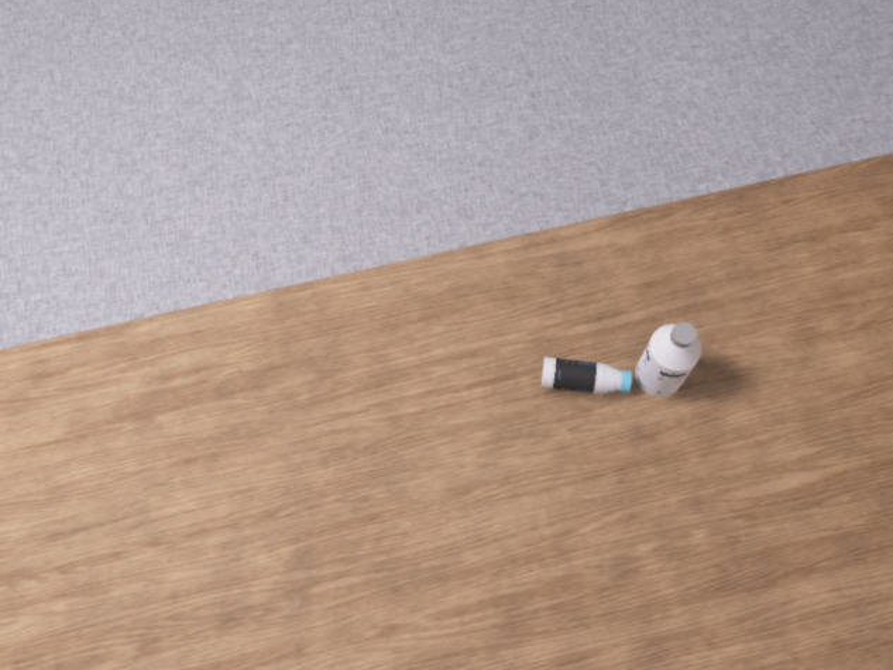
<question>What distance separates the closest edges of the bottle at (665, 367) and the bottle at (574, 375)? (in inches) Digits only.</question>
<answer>0.5</answer>
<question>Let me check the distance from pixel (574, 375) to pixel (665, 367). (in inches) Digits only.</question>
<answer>5.0</answer>
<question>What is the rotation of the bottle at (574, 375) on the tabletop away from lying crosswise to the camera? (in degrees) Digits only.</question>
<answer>8</answer>
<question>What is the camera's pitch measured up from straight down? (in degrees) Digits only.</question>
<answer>24</answer>
